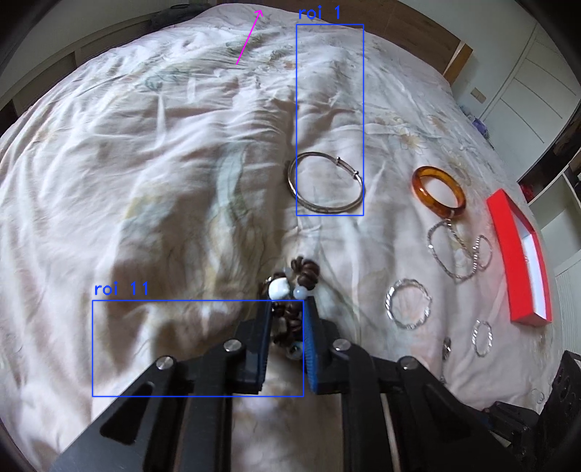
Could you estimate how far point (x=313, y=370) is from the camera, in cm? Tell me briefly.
About 7 cm from the camera.
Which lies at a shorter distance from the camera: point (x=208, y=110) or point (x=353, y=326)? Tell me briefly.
Going with point (x=353, y=326).
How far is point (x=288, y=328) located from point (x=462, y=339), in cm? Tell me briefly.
18 cm
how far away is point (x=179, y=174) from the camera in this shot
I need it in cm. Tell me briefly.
Roughly 13 cm from the viewpoint.
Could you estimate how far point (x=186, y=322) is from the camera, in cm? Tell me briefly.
Depth: 10 cm.
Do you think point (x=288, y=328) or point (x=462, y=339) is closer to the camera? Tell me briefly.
Point (x=288, y=328), I think.
